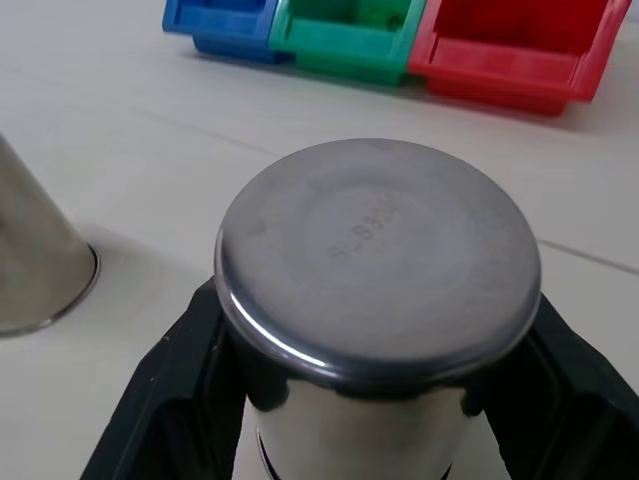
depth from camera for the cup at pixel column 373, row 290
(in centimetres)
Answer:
Roughly 5.7 cm from the viewpoint.
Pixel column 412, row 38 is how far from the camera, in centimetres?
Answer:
Close to 29.5 cm.
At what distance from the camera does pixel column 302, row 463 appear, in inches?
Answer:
The camera is 3.1 in from pixel column 302, row 463.
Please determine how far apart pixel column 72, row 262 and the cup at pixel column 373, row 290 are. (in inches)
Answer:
Approximately 6.6 in.
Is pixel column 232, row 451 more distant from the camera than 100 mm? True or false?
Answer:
False.
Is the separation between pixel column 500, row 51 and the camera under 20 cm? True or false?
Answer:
False.
